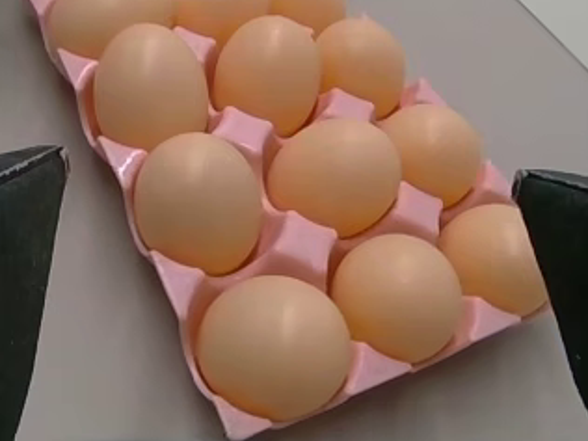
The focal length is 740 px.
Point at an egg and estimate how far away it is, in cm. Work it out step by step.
Location: (272, 339)
Edge pixels: (205, 312), (343, 381)
Span in pixels = sqrt((343 - 205)^2 + (381 - 312)^2) = 154 px
True span ≈ 4.1 cm
Depth = focal length * true span / span in pixels = 740 * 4.1 / 154 = 19.7 cm
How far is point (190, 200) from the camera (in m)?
0.214
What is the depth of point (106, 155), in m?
0.233
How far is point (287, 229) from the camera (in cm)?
22.6
